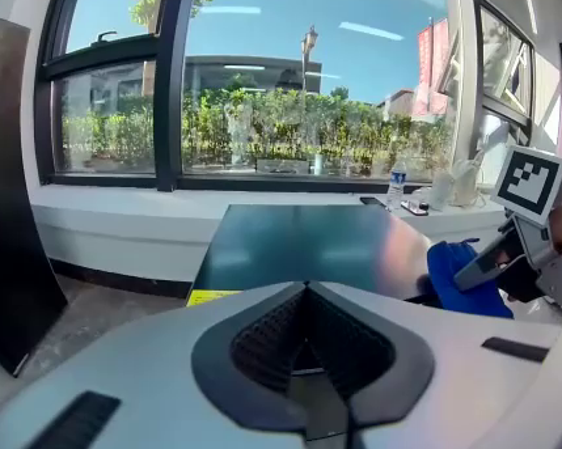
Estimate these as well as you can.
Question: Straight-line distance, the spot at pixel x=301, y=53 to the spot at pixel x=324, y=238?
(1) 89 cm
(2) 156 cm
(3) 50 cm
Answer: 1

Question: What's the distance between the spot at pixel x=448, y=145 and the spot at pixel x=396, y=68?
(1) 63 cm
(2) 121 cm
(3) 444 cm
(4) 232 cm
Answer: 1

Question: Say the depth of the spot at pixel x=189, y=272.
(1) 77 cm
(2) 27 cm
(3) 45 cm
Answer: 1

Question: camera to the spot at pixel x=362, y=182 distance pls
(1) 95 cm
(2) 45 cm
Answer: 1

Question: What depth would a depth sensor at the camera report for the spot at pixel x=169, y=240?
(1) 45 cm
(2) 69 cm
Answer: 2

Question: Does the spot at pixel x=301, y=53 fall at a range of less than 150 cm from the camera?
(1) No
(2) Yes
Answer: 2

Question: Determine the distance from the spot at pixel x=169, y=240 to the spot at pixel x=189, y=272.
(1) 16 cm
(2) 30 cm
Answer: 1

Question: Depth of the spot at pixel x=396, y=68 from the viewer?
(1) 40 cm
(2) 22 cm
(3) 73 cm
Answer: 3

